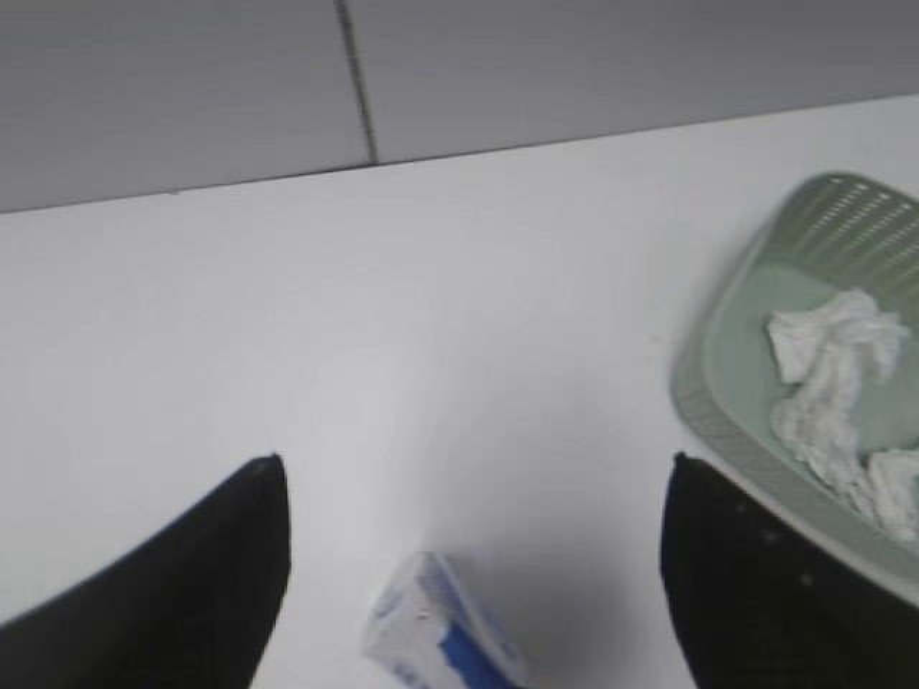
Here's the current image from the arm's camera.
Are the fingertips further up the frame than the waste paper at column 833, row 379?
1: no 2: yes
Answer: 1
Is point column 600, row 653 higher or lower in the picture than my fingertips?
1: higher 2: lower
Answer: 2
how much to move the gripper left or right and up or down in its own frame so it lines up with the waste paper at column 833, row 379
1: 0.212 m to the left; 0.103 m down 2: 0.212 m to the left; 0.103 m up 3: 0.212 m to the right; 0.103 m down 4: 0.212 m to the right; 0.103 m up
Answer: 3
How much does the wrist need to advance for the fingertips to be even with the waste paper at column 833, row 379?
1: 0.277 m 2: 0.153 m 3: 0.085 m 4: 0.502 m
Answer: 1
